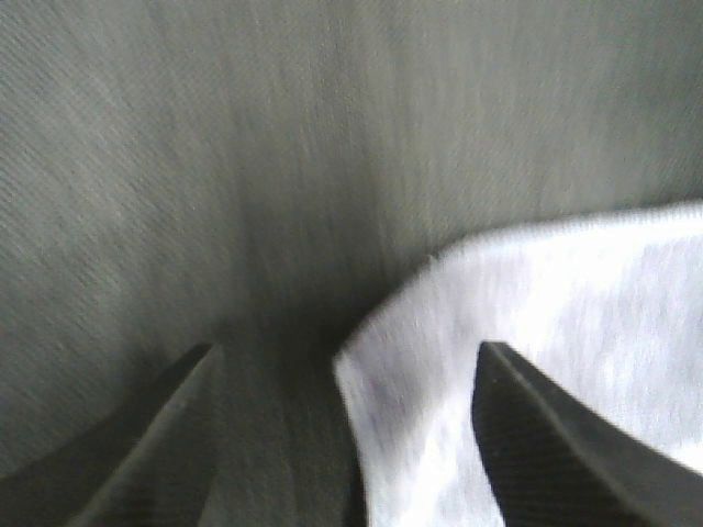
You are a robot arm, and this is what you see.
Q: The towel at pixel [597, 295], left of the hand or right of it?
A: right
Q: Please estimate how far the towel lies ahead of the gripper tips along its pointing axis. Report lengths in centimeters. Number only.
A: 4.6
